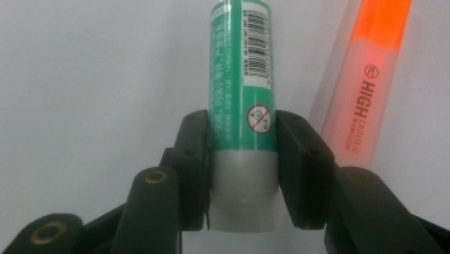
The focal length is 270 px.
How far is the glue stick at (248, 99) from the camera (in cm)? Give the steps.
Physical span: about 2.2 cm
Opposite edges: (209, 99), (272, 99)
Span in the image = 272 - 209 = 63 px
Depth = focal length * physical span / span in the image = 270 * 2.2 / 63 = 9.4 cm
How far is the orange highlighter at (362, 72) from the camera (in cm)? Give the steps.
Physical span: about 2.5 cm
Opposite edges: (342, 68), (391, 80)
Span in the image = sqrt((391 - 342)^2 + (80 - 68)^2) = 50 px
Depth = focal length * physical span / span in the image = 270 * 2.5 / 50 = 13.5 cm
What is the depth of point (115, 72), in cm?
15.2
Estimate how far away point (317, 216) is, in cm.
7.6
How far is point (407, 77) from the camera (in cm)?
15.1
